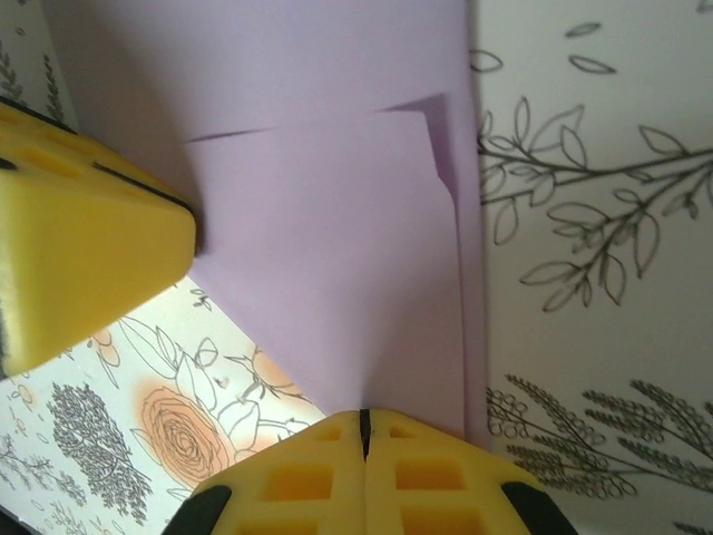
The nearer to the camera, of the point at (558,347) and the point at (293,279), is the point at (558,347).
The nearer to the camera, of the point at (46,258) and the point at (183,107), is the point at (46,258).
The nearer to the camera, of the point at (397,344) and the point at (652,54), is the point at (652,54).
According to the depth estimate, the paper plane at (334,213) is 82 millimetres from the camera.
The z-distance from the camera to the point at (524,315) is 71 millimetres.
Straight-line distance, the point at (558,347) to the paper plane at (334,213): 45 millimetres.
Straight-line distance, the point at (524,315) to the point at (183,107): 79 millimetres.
